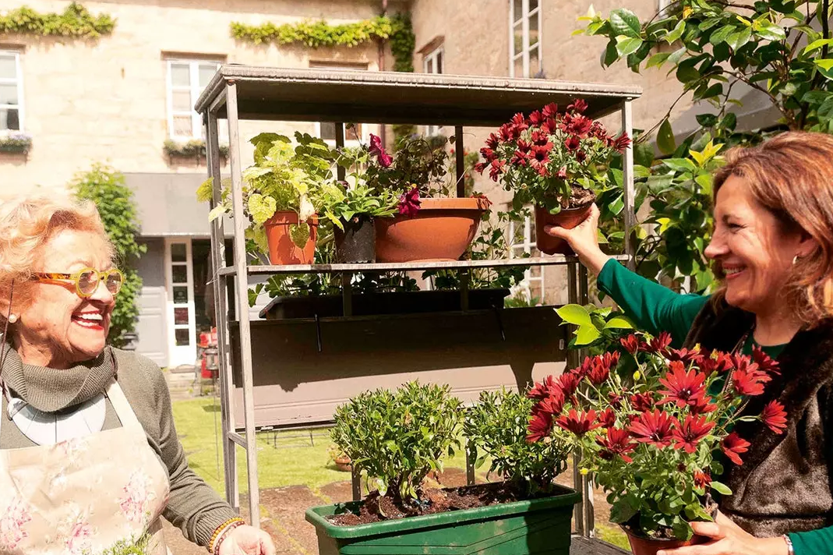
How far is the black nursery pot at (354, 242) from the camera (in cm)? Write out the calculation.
Edges: (353, 217), (353, 263)
Physical span: about 12.6 cm
Span in pixels = 263 - 217 = 46 px
Focal length: about 830 px
Distance = focal length * physical span / span in pixels = 830 * 12.6 / 46 = 227.3 cm
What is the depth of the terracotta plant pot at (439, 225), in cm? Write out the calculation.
Edges: (374, 223), (480, 220)
Physical span: about 29.5 cm
Span in pixels = sqrt((480 - 374)^2 + (223 - 220)^2) = 106 px
Distance = focal length * physical span / span in pixels = 830 * 29.5 / 106 = 231.0 cm
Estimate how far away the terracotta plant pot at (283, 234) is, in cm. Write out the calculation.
Edges: (264, 224), (318, 224)
Physical span: about 14.4 cm
Span in pixels = 318 - 264 = 54 px
Distance = focal length * physical span / span in pixels = 830 * 14.4 / 54 = 221.3 cm
